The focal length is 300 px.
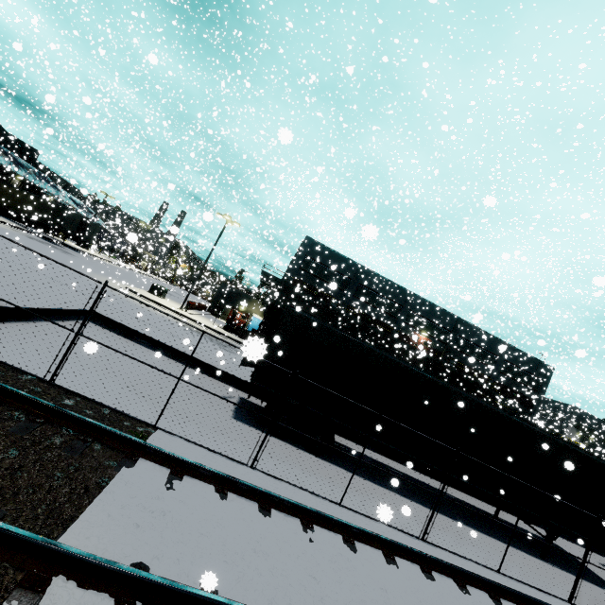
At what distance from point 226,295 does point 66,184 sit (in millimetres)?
50823

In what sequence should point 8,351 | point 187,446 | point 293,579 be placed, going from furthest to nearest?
point 8,351 → point 187,446 → point 293,579

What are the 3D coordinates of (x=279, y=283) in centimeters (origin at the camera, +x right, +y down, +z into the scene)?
(-297, -249, 3881)

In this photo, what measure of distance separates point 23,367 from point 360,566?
22.8ft

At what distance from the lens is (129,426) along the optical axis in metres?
5.34

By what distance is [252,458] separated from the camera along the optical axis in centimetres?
670

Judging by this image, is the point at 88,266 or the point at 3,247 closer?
the point at 3,247

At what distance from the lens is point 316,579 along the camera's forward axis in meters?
3.91

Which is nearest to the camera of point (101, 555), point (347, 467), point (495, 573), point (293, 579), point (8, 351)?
point (101, 555)

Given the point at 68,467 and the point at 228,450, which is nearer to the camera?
the point at 68,467

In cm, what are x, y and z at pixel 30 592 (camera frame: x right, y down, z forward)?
(-210, 224, 233)

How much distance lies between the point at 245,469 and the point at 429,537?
173 inches

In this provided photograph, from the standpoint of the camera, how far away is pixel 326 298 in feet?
131

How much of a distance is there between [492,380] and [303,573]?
143 feet

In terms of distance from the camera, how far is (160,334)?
1393 centimetres

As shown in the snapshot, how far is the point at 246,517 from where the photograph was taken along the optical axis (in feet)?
14.5

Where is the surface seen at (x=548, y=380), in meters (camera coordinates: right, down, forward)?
(35.79, 11.34, 43.97)

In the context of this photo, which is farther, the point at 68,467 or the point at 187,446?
the point at 187,446

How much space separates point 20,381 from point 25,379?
22cm

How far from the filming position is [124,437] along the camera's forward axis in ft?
15.0

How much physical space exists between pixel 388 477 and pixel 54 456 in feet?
34.6

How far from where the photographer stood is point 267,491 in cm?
496

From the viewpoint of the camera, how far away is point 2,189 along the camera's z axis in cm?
3434
